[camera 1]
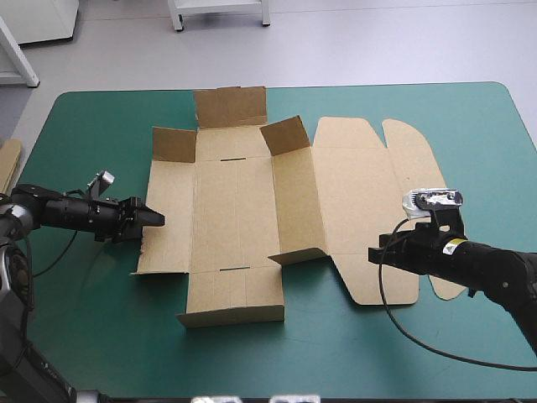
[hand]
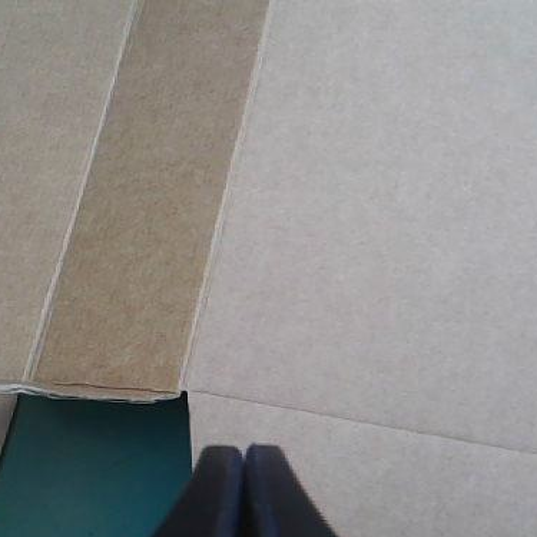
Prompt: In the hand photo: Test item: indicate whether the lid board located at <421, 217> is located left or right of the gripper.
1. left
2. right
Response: 2

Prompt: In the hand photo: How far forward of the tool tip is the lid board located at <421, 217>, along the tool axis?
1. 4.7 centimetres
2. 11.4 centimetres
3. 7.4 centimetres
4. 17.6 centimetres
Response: 4

